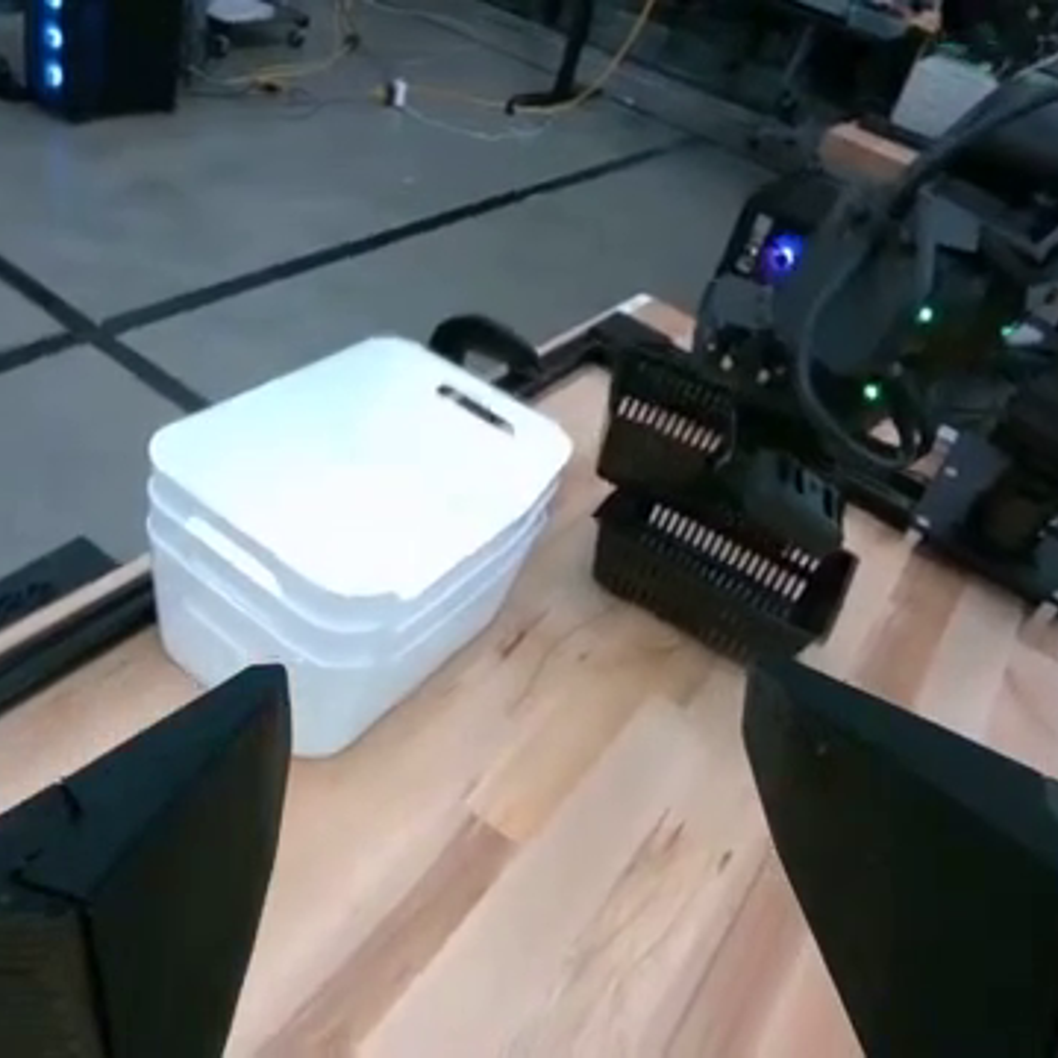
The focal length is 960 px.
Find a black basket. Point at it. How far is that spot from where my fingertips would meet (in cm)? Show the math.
Where the fingertips would meet: pixel (517, 705), depth: about 11.0 cm
Black basket: pixel (692, 559), depth: about 57.5 cm
Forward = object depth - fingertip depth = 57.5 - 11.0 = 46.5 cm
Right of the fingertips: about 14.8 cm
Down from the fingertips: about -0.6 cm
Straight-line distance = sqrt(forward^2 + right^2 + down^2) = sqrt(46.5^2 + 14.8^2 + (-0.6)^2) = 48.8 cm
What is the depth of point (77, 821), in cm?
6.8
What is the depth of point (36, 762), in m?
0.437
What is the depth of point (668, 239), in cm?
366.2
